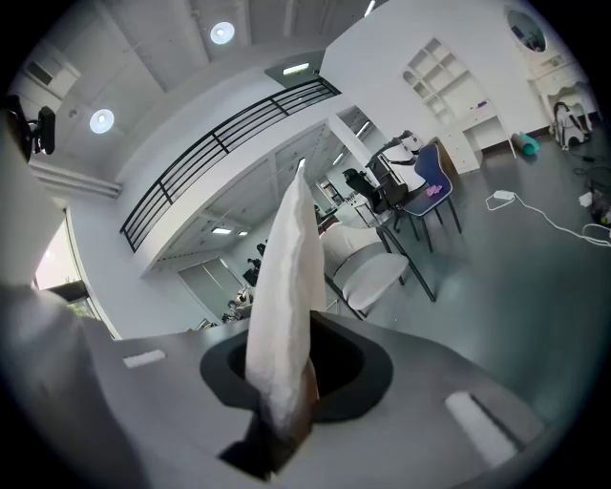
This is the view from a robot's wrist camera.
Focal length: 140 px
sensor-to-surface at (x=295, y=145) distance: 3.28 metres.
distance from the surface at (x=295, y=145) to the surface at (x=280, y=320): 4.05 metres.
the surface at (x=280, y=320) distance to camera: 0.07 metres.
depth order the surface at (x=328, y=265) vs the surface at (x=210, y=229) - farther: The surface at (x=210, y=229).
depth separation the surface at (x=200, y=290) to the surface at (x=241, y=220): 1.31 metres.
the surface at (x=347, y=244) camera distance: 1.06 metres.
